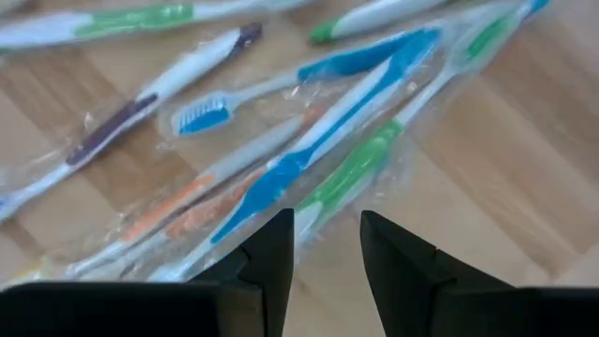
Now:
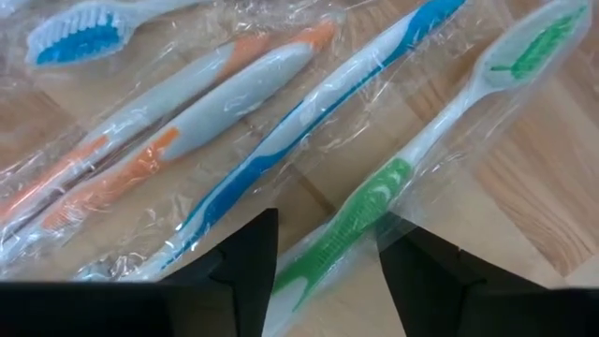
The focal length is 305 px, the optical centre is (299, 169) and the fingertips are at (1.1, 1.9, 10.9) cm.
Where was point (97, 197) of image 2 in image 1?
[209, 213]
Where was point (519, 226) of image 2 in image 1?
[510, 236]
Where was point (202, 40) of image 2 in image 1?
[282, 113]
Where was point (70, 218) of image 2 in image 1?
[188, 229]
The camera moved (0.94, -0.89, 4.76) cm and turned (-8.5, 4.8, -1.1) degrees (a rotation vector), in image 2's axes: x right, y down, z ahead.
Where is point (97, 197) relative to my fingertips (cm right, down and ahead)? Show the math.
In image 1: (209, 213)
Lens distortion: small
With the camera's turn undone = (209, 213) rotated by (8.5, -4.8, 1.1) degrees = (181, 166)
Disparity in x = 181 - 97 = 84 px
Pixels from centre = 181 - 299 = -118 px
Depth = (focal length * move right - pixels from centre * move ahead) / disparity = (305 * 0.94 - (-118) * 4.76) / 84 = (286.7 - (-561.68)) / 84 = 848.38 / 84 = 10.1 cm
Right of the camera = (x - centre x) * depth / focal length = (97 - 299) * 10.1 / 305 = -6.7 cm
Down from the camera = (y - centre y) * depth / focal length = (197 - 169) * 10.1 / 305 = 0.9 cm
Offset = (right, down, depth) - fingertips = (-6.7, 0.9, 10.1) - (1.1, 1.9, 10.9) = (-7.8, -1.0, -0.8) cm
Would closing now pinch that exact spot? no
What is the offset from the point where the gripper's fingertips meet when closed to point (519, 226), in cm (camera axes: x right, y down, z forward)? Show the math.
In image 1: (510, 236)
Lens distortion: small
With the camera's turn undone = (510, 236) rotated by (8.5, -4.8, 1.1) degrees = (470, 191)
Disparity in x = 470 - 519 = -49 px
Pixels from centre = 470 - 299 = 171 px
Depth = (focal length * move right - pixels from centre * move ahead) / disparity = (305 * 0.94 - 171 * 4.76) / (-49) = (286.7 - 813.96) / (-49) = -527.26 / (-49) = 10.8 cm
Right of the camera = (x - centre x) * depth / focal length = (519 - 299) * 10.8 / 305 = 7.8 cm
Down from the camera = (y - centre y) * depth / focal length = (226 - 169) * 10.8 / 305 = 2.0 cm
Offset = (right, down, depth) - fingertips = (7.8, 2.0, 10.8) - (1.1, 1.9, 10.9) = (6.7, 0.1, -0.1) cm
Would closing now pinch that exact spot? no
